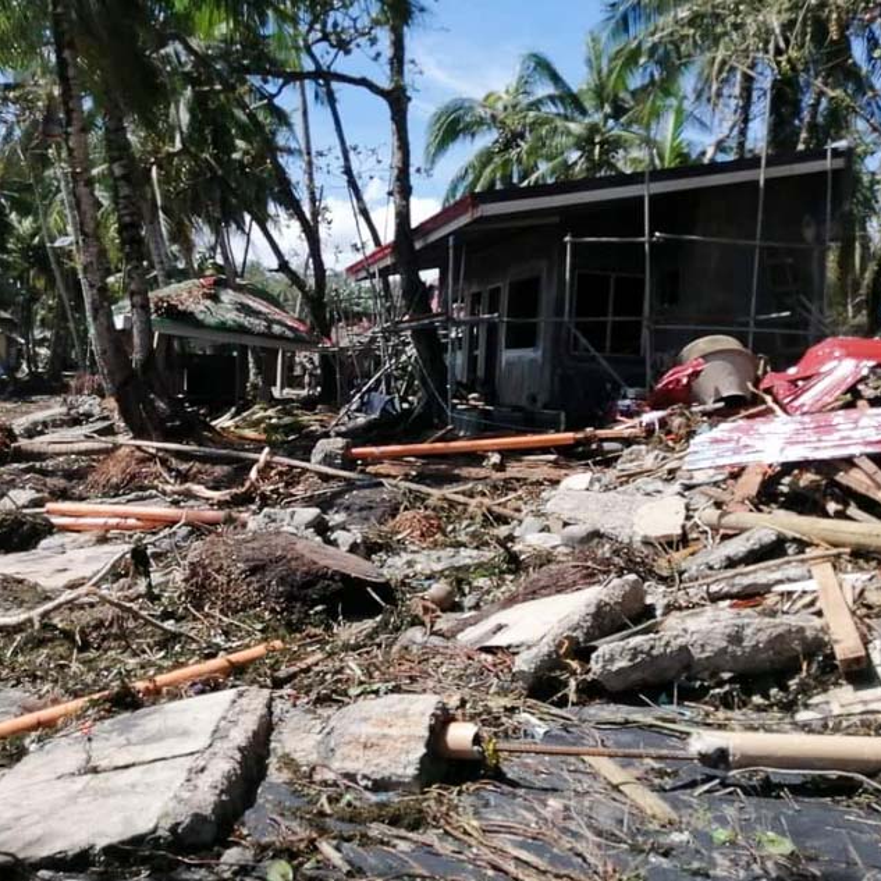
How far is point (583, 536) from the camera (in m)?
6.477
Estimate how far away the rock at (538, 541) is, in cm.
677.3
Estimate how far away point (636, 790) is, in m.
3.373
